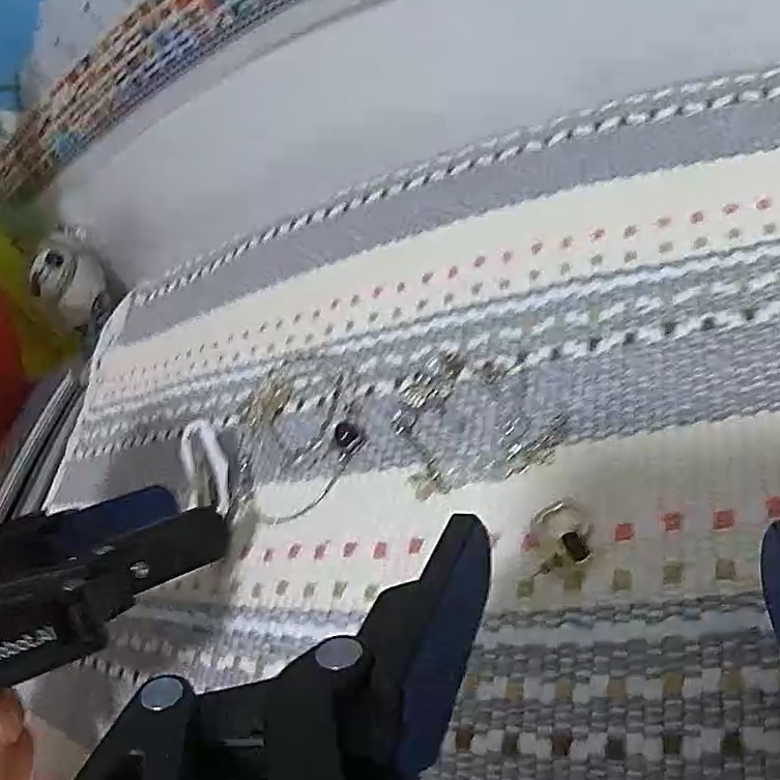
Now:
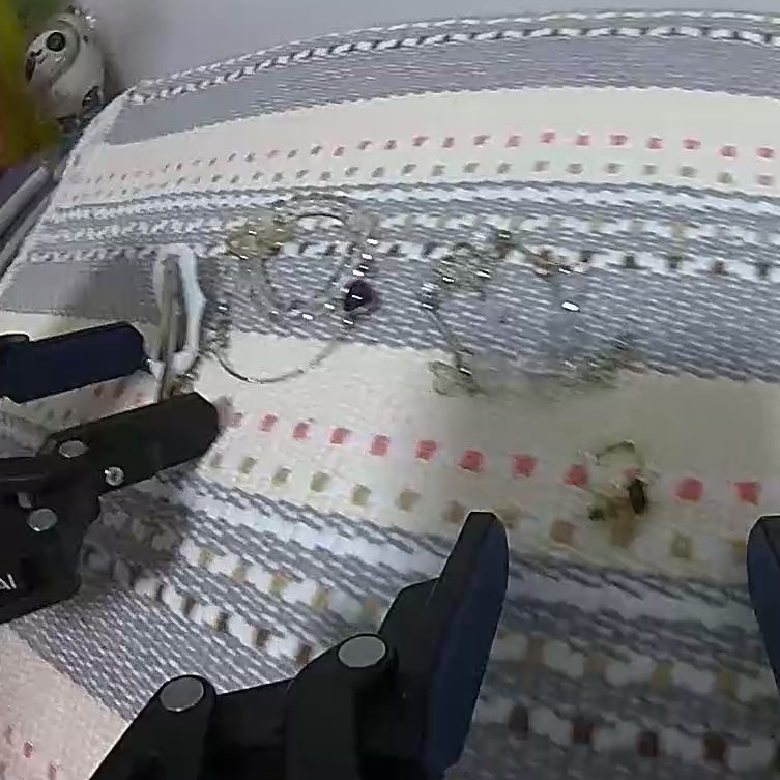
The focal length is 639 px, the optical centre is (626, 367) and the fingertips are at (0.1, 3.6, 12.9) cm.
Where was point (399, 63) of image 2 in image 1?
[350, 225]
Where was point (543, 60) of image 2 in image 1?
[466, 193]
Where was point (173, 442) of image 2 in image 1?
[195, 554]
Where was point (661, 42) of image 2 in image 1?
[560, 148]
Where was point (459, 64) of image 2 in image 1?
[399, 214]
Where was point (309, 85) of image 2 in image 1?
[280, 260]
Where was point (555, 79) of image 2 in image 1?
[478, 207]
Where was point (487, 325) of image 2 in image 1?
[450, 435]
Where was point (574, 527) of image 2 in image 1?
[533, 583]
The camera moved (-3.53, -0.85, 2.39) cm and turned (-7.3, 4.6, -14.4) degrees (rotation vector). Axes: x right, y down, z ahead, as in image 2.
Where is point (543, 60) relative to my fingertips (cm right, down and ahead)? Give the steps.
Same point in image 1: (466, 193)
Lens distortion: large, but it has little effect on this depth
With the camera's turn undone = (466, 193) rotated by (7.3, -4.6, 14.4) degrees = (464, 54)
Disparity in x = 464 - 543 = -79 px
Pixels from centre = 464 - 626 = -162 px
Depth = (focal length × move right - pixels from centre × move ahead) / disparity = (639 × (-3.53) - (-162) × 2.39) / (-79) = (-2255.67 - (-387.18)) / (-79) = -1868.49 / (-79) = 23.7 cm
Right of the camera ≈ -3.4 cm
Down from the camera ≈ -12.5 cm
From the fingertips = (right, down, depth) - fingertips = (-3.4, -12.5, 23.7) - (0.1, 3.6, 12.9) = (-3.5, -16.1, 10.8) cm
Between the fingers? no
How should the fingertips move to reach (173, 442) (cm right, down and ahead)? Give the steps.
Same point in image 1: (195, 554)
Lens distortion: too large to triangulate
Depth ≈ 13.8 cm
Right of the camera ≈ -12.1 cm
Down from the camera ≈ 2.0 cm
From the fingertips = (right, down, depth) - fingertips = (-12.1, 2.0, 13.8) - (0.1, 3.6, 12.9) = (-12.2, -1.6, 0.9) cm
Between the fingers? no
